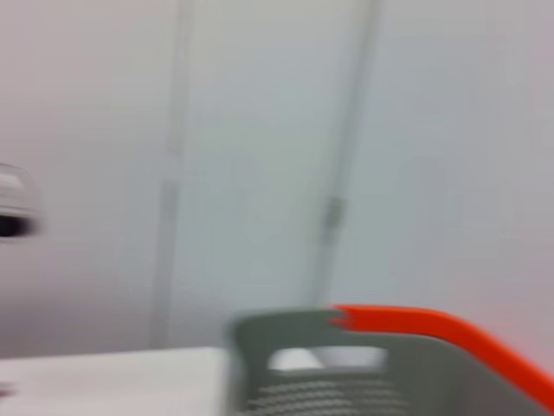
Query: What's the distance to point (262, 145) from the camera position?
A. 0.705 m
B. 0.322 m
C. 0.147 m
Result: A
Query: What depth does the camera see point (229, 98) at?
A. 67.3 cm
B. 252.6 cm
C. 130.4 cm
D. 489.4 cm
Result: A
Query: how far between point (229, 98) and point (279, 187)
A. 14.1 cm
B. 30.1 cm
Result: A
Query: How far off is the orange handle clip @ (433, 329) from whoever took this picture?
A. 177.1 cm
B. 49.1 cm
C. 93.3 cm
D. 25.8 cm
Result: B
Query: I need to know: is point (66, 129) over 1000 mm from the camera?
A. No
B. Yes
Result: A
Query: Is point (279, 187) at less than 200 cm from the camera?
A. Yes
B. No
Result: A
